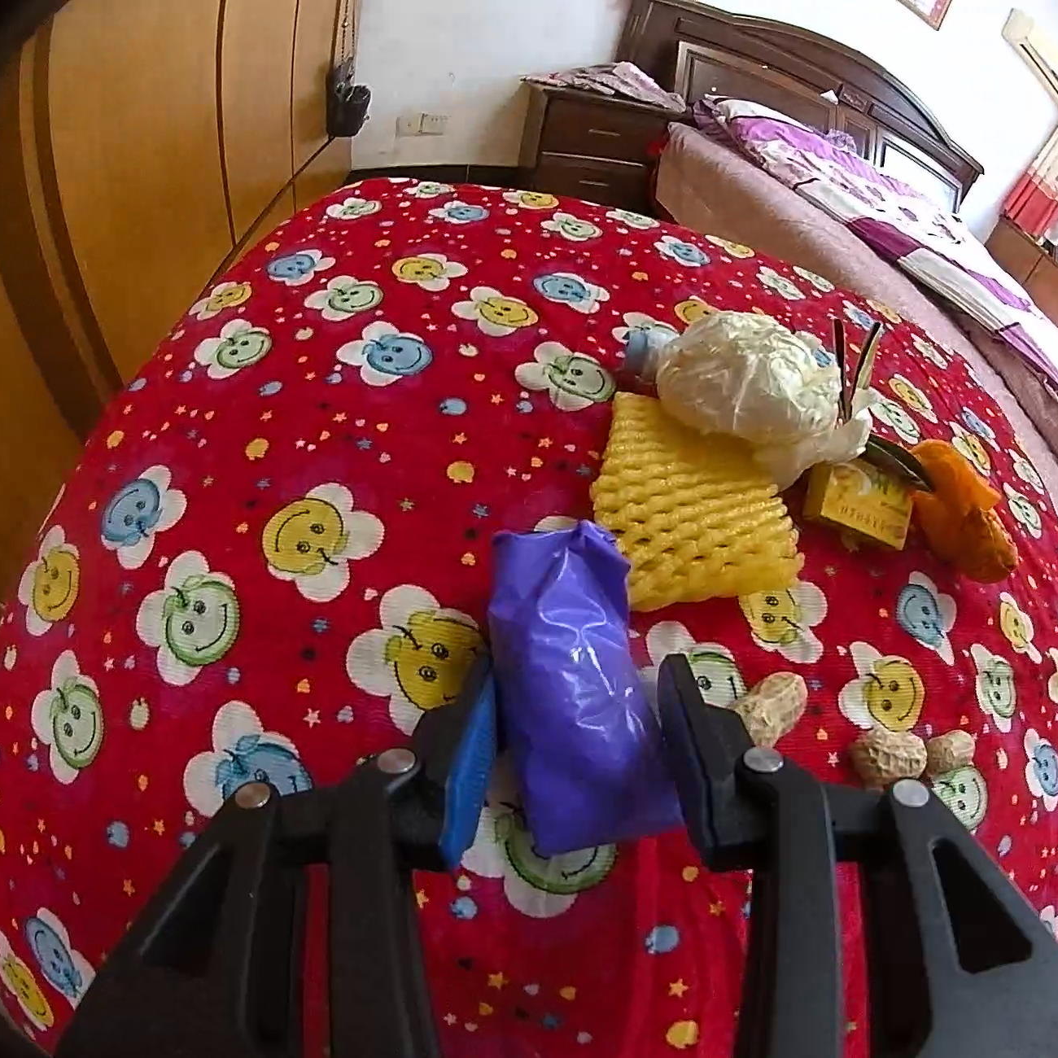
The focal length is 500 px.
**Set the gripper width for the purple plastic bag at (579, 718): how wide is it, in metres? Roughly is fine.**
0.03 metres

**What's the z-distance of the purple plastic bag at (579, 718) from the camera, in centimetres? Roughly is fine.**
10 centimetres

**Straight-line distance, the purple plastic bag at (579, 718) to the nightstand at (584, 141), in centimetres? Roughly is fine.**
171 centimetres

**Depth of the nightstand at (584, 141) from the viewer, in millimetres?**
1217 millimetres

